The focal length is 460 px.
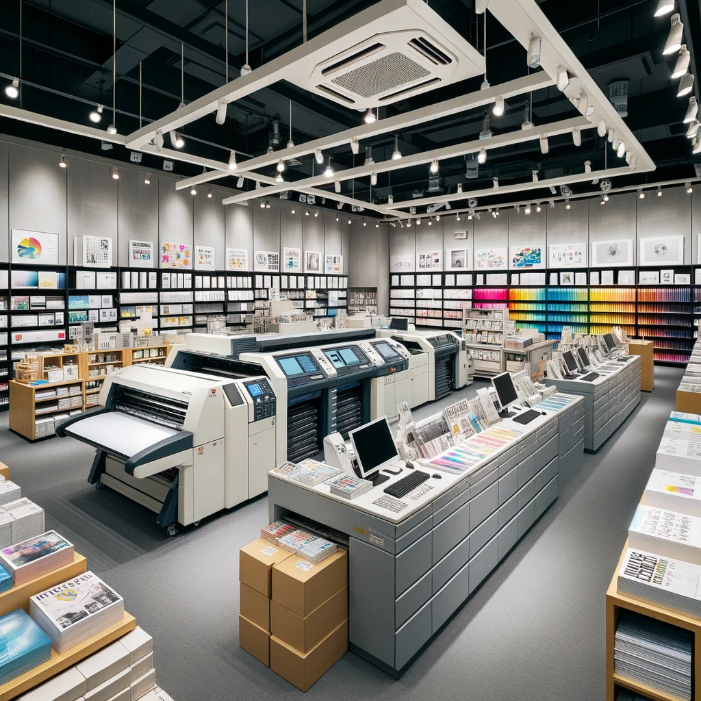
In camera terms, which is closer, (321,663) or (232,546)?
(321,663)

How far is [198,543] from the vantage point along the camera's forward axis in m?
3.64

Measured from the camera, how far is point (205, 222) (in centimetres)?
1073

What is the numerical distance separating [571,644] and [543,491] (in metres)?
1.60

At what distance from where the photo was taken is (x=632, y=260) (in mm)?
11320

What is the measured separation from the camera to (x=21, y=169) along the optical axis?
769 cm

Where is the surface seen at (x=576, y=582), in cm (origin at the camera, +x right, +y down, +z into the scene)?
(155, 160, 316)

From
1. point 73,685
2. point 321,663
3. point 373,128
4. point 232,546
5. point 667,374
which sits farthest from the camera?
point 667,374

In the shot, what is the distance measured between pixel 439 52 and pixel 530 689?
3.65 meters

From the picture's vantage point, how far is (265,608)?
7.92ft

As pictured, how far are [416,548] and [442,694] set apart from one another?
0.68m

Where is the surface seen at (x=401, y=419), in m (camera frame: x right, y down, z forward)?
(0.36, 0.50, 3.28)

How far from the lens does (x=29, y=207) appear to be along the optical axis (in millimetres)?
7816

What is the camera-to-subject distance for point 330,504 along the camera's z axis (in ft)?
8.28

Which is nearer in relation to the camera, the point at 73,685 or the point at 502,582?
the point at 73,685

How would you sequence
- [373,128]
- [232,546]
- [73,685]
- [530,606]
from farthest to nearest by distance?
[373,128] → [232,546] → [530,606] → [73,685]

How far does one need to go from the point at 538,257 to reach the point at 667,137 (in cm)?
415

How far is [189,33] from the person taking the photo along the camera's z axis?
5328 mm

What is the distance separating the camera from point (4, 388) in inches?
307

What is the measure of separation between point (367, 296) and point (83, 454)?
10693 mm

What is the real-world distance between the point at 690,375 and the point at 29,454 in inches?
310

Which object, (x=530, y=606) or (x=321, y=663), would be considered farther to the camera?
(x=530, y=606)

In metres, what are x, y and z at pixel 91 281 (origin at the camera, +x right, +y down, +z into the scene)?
(-4.92, -1.31, 8.73)
